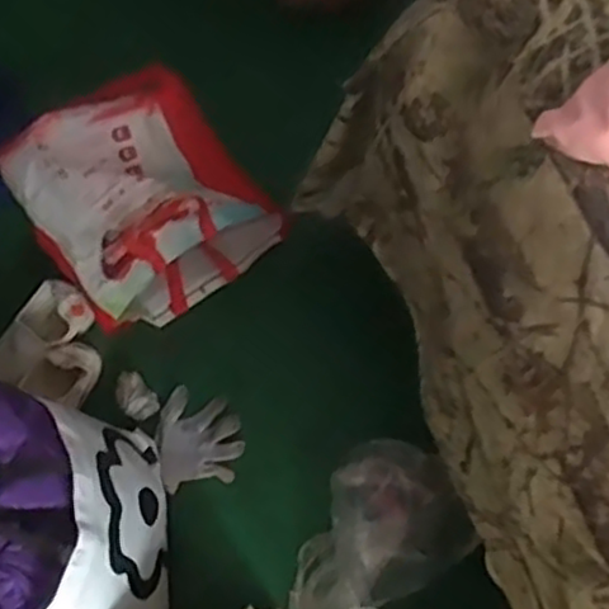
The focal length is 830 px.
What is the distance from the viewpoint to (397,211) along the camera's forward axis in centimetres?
111.5

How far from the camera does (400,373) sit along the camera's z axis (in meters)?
1.519

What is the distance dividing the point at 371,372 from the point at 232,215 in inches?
14.96

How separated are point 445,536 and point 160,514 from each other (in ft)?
1.481

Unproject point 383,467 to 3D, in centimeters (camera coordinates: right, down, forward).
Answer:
(12.9, 26.5, 133.1)

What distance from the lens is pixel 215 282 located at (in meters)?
1.496

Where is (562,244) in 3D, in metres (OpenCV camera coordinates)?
(0.246, -0.056, 0.812)

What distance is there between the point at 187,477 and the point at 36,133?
637mm

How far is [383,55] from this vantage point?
103.8cm

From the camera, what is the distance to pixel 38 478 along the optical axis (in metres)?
1.053

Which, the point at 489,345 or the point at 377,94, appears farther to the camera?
the point at 377,94

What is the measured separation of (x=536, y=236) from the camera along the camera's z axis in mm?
840

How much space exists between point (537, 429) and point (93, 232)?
2.660 feet

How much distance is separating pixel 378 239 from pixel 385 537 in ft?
1.535

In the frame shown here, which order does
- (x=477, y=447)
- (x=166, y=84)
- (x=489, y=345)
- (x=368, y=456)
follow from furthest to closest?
(x=166, y=84)
(x=368, y=456)
(x=477, y=447)
(x=489, y=345)

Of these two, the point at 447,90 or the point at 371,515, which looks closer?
the point at 447,90

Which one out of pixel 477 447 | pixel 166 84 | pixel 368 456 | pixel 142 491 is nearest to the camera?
pixel 477 447

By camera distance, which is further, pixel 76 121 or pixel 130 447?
pixel 76 121

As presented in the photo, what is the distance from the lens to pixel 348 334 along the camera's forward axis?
4.998 ft

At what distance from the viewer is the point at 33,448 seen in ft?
3.475

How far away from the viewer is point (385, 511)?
1288 millimetres

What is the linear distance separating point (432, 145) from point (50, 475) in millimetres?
633

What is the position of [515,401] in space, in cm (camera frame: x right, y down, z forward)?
(22.4, 10.4, 88.1)
